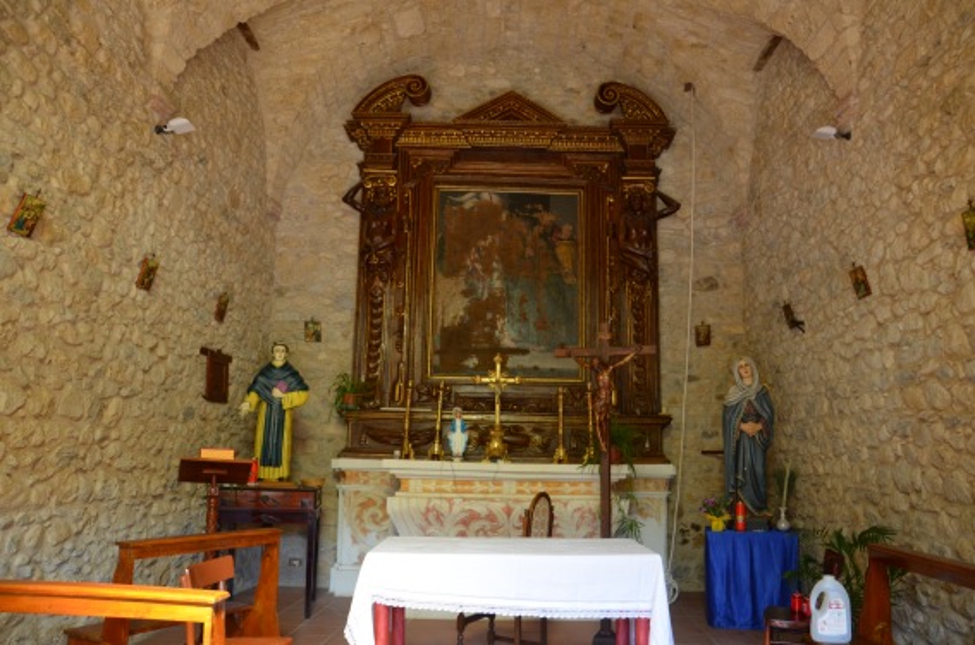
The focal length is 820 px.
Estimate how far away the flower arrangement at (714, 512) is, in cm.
622.3
